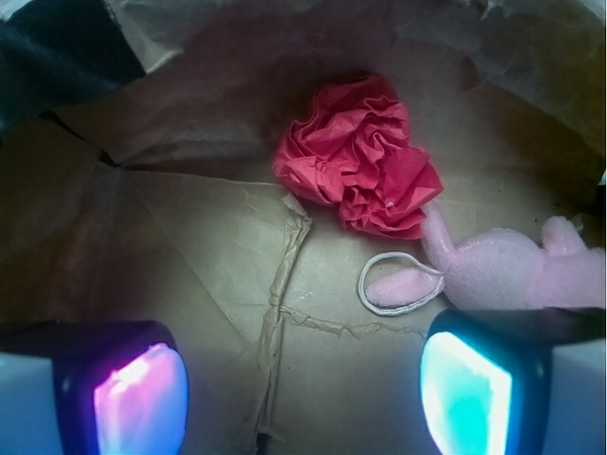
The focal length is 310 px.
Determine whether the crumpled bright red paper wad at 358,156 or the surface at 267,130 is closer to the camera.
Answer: the crumpled bright red paper wad at 358,156
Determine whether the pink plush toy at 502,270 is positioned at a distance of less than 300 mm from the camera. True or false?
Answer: true
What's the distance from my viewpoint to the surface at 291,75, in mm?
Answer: 119 mm
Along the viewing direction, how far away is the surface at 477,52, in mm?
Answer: 106 mm
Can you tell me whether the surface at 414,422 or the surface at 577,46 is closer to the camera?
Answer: the surface at 577,46
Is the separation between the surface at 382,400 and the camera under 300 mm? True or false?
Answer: true
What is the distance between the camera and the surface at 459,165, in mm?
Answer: 146 mm
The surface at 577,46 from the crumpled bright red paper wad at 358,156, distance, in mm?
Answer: 79 mm
